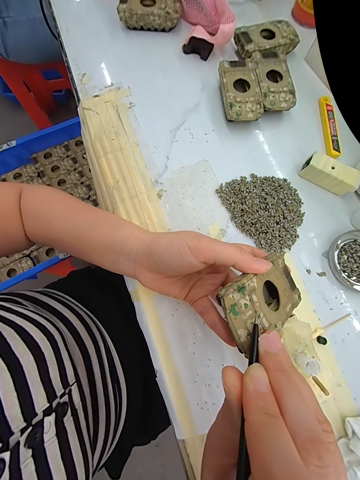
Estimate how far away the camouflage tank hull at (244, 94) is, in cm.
26.9
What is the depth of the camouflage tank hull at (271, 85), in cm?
27.4
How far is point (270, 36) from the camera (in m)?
0.28
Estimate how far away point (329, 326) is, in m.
0.21
